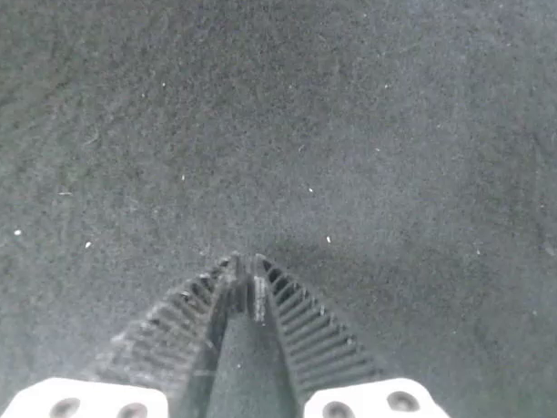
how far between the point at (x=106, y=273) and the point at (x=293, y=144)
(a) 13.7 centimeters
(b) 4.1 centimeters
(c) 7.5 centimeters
c
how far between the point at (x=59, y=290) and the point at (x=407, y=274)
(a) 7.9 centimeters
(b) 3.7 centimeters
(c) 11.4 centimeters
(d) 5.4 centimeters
c
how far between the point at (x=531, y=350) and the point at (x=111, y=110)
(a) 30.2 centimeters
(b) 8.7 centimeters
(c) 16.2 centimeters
c
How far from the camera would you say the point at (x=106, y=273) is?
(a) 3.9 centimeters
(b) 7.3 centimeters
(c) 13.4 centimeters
c
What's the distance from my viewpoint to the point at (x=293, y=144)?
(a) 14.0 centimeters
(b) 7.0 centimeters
a
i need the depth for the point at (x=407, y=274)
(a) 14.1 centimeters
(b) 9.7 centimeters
a
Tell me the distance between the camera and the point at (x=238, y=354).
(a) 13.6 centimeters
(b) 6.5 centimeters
a
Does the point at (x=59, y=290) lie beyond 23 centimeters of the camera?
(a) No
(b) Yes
a
